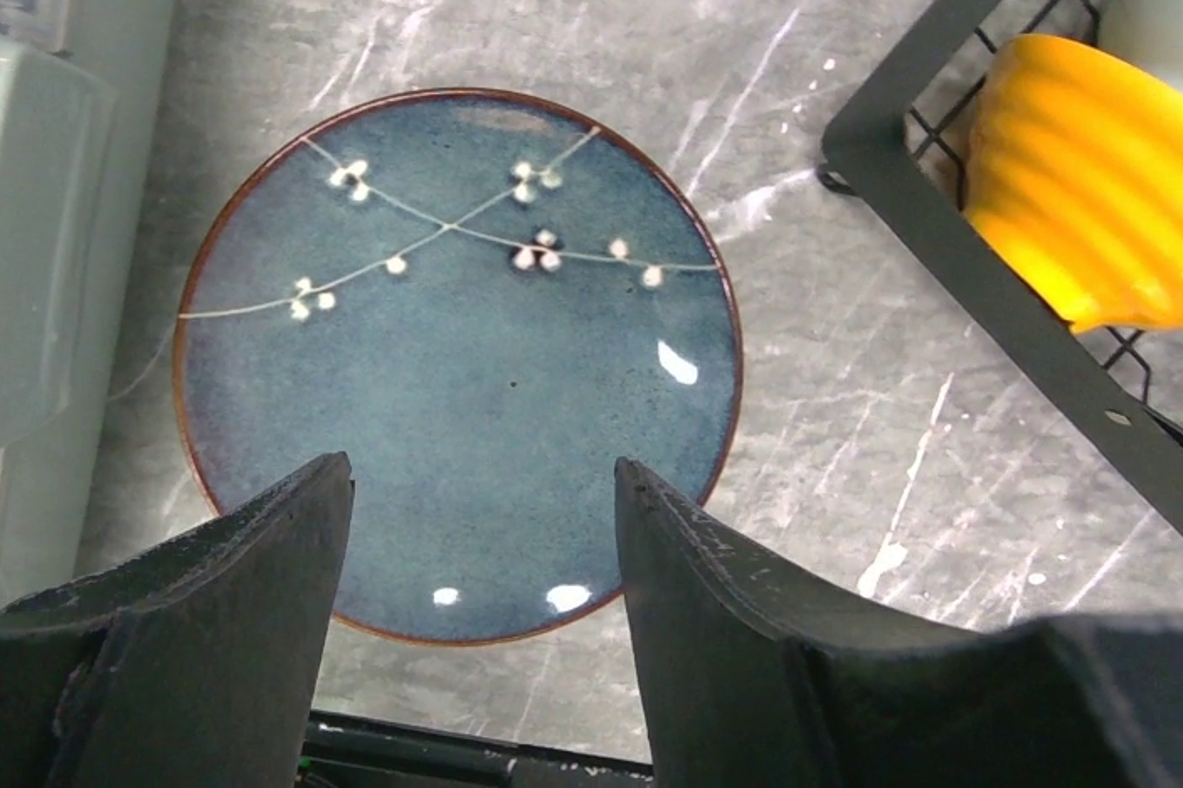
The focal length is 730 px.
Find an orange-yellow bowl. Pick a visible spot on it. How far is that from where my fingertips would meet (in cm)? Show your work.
Where the fingertips would meet: at (479, 474), depth ≈ 14.9 cm
Orange-yellow bowl: at (1092, 149), depth ≈ 20.6 cm
Forward = object depth - fingertip depth = 20.6 - 14.9 = 5.7 cm
Right of the fingertips ≈ 17.3 cm
Down from the fingertips ≈ -8.6 cm
Straight-line distance = sqrt(forward^2 + right^2 + down^2) = sqrt(5.7^2 + 17.3^2 + (-8.6)^2) = 20.1 cm
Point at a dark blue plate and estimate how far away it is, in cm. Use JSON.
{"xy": [460, 320], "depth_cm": 28.5}
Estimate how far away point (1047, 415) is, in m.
0.331
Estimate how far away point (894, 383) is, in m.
0.319
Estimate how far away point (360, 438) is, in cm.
29.1
